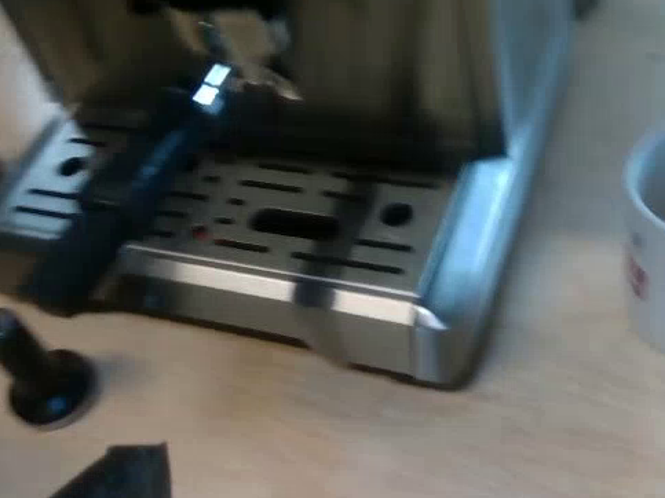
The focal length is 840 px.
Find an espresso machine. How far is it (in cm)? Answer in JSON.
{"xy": [291, 150], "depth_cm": 51.7}
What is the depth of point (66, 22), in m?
0.51
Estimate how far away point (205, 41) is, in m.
0.40
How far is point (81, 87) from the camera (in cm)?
55.6
